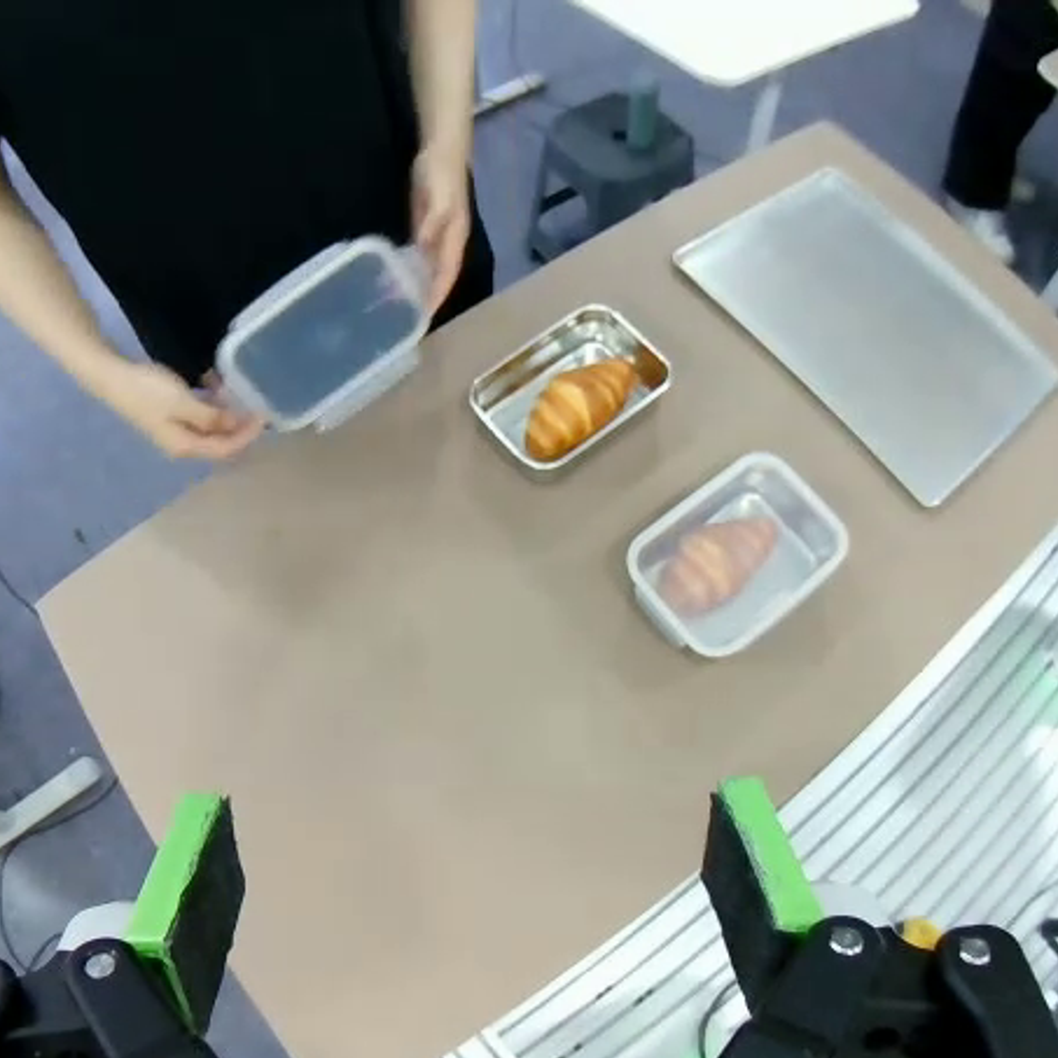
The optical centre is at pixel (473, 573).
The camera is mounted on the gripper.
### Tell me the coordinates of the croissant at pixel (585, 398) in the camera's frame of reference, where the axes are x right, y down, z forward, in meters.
(0.108, -0.170, 0.806)

